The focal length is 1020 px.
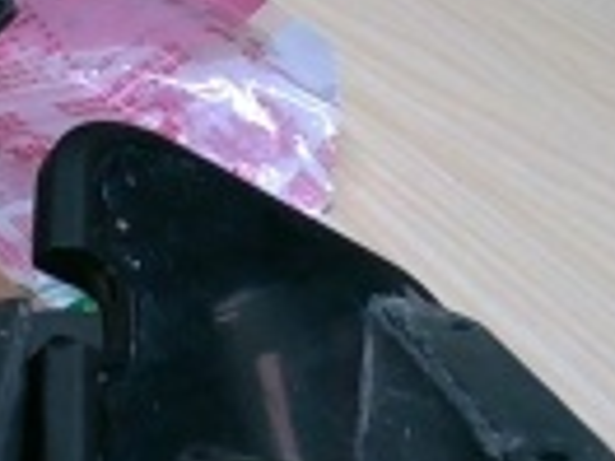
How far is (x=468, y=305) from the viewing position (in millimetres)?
305

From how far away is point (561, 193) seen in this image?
359mm

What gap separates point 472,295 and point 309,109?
72 millimetres

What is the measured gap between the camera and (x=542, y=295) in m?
0.316

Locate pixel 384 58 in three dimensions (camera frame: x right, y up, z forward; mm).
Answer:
(26, 63, 396)

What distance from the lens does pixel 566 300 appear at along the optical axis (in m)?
0.318

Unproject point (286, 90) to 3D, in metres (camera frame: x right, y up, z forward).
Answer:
(-0.007, 0.039, 0.297)

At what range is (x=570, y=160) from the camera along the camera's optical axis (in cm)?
37.5

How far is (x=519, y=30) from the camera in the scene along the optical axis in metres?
0.439

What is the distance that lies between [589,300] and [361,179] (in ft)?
0.253

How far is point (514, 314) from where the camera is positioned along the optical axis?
0.307 m

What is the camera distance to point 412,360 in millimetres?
95

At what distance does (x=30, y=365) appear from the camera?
9.1cm

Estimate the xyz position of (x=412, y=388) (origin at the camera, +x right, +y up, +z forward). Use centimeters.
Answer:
(0.9, -1.4, 9.4)
